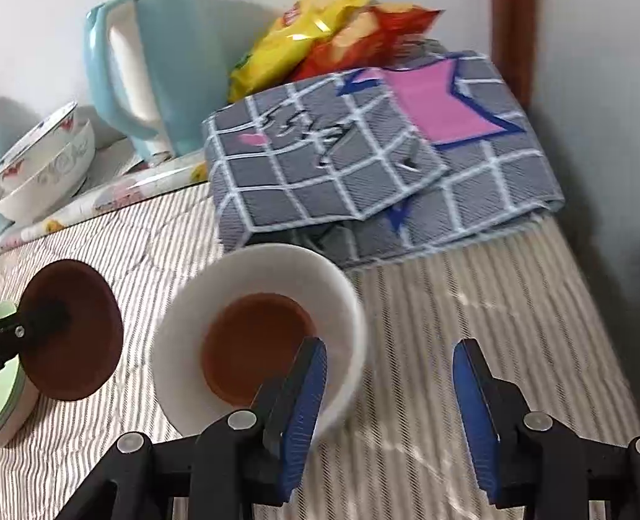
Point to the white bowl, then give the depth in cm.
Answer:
[258,336], 22.3 cm

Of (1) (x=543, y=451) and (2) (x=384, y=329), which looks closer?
(1) (x=543, y=451)

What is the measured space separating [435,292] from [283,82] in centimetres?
29.8

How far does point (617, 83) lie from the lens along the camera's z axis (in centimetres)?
25.1

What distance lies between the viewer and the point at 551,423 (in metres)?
0.068

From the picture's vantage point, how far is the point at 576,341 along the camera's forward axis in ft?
0.650

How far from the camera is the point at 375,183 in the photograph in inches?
10.91

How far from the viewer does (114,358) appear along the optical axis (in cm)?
16.0

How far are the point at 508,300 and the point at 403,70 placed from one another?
215mm

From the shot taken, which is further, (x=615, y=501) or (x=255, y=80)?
(x=255, y=80)

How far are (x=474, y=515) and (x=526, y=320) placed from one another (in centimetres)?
12.8

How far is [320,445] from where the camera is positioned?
8.11 inches

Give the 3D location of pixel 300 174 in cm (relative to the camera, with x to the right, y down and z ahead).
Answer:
(-1.6, -6.5, 28.9)

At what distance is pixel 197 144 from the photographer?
1.302ft

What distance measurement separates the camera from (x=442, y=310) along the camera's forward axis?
238 millimetres

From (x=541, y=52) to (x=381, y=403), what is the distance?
0.466 m

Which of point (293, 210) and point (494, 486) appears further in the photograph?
point (293, 210)

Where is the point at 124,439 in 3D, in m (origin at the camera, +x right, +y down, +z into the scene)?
(-0.048, 0.041, 0.075)
